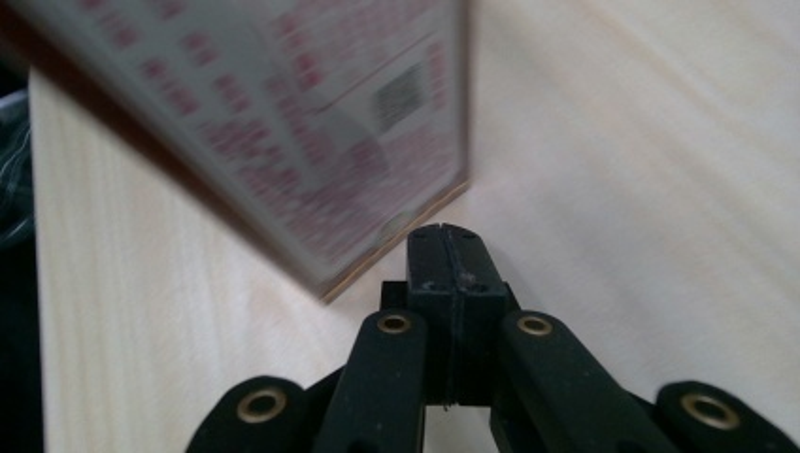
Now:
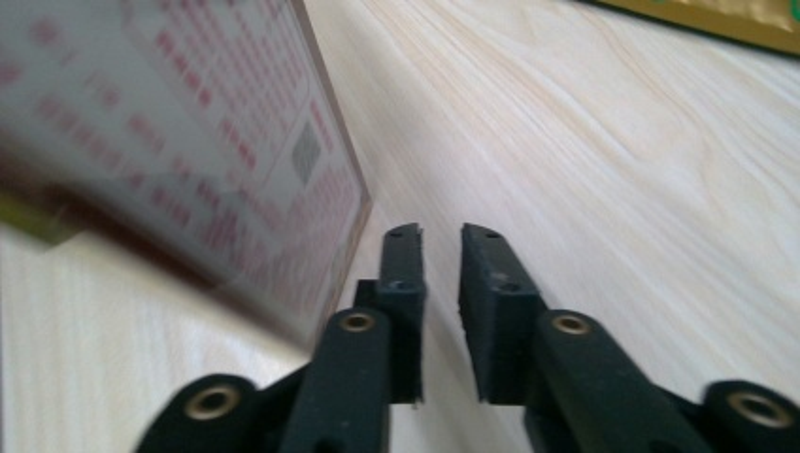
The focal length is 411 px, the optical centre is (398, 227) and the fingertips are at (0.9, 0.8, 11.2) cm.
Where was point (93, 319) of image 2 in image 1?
[132, 258]
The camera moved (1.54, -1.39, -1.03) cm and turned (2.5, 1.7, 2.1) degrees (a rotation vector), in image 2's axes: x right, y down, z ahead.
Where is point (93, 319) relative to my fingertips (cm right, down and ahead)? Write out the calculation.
In image 1: (132, 258)
Lens distortion: small
Without the rotation = (132, 258) rotated by (-2.5, -1.7, -2.1) degrees = (115, 287)
Shift in y = 287 − 319 = -32 px
Pixels from centre = 287 − 227 = 60 px
Depth = (focal length × move down − pixels from centre × move ahead) / shift = (411 × (-1.39) − 60 × (-1.03)) / (-32) = (-571.29 − (-61.8)) / (-32) = -509.49 / (-32) = 15.9 cm
Right of the camera = (x − centre x) × depth / focal length = (93 − 398) × 15.9 / 411 = -11.8 cm
Down from the camera = (y − centre y) × depth / focal length = (319 − 227) × 15.9 / 411 = 3.6 cm
From the fingertips = (right, down, depth) − fingertips = (-11.8, 3.6, 15.9) − (0.9, 0.8, 11.2) = (-12.7, 2.8, 4.7) cm
If I closed now, would that point be between the fingertips? no
